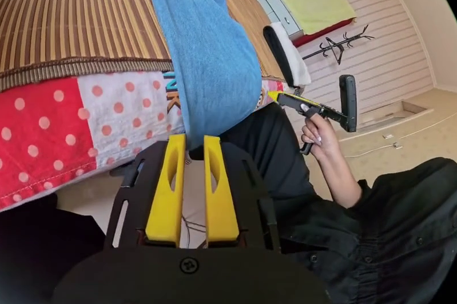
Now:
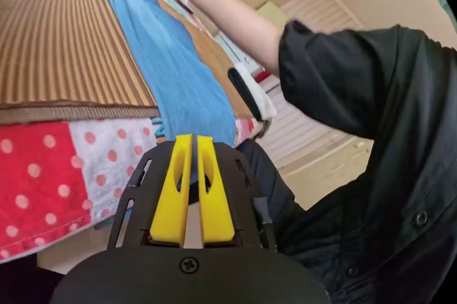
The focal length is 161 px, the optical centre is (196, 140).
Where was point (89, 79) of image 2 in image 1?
[100, 34]
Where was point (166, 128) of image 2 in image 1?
[179, 82]
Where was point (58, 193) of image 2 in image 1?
[65, 142]
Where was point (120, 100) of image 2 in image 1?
[132, 54]
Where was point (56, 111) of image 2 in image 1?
[66, 68]
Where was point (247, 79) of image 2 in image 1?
[284, 41]
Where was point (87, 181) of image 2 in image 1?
[92, 131]
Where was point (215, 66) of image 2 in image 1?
[248, 22]
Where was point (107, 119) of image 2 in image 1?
[116, 72]
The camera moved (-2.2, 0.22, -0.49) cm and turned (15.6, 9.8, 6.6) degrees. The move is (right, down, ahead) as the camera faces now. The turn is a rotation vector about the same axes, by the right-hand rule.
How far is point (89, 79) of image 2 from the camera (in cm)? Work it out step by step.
Match in image 1: (100, 34)
Lens distortion: too large to triangulate
Depth by eye ≈ 13.5 cm
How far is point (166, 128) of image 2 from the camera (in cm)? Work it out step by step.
Match in image 1: (179, 82)
Lens distortion: small
Without the rotation = (179, 82) rotated by (-15.6, -9.8, -6.6) degrees = (148, 131)
Shift in x = 148 - 166 = -18 px
Pixels from centre = 148 - 196 = -48 px
Depth = (focal length × move right - pixels from centre × move ahead) / shift = (161 × (-2.2) - (-48) × (-0.49)) / (-18) = (-354.2 - 23.52) / (-18) = -377.72 / (-18) = 21.0 cm
